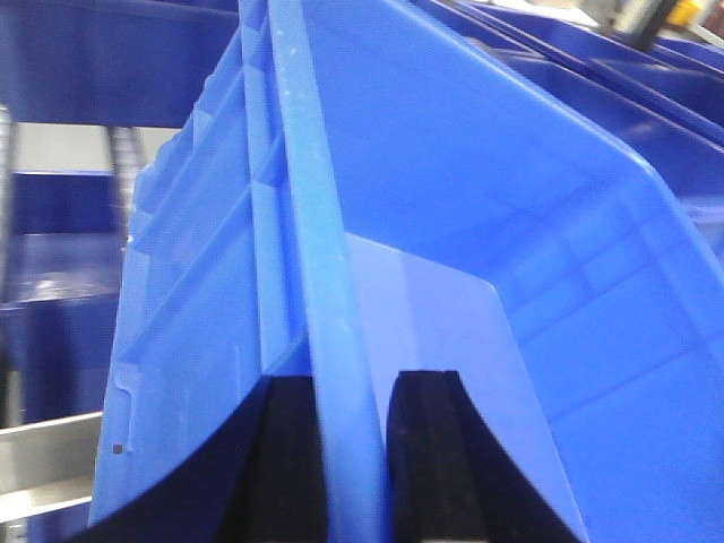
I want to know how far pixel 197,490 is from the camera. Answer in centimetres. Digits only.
7.3

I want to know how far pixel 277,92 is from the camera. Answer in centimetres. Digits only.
19.3

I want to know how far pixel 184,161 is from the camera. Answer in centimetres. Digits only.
29.4

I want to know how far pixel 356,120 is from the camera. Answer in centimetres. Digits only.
33.9

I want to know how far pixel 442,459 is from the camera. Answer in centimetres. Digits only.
8.4

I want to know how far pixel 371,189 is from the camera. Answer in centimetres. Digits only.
38.0

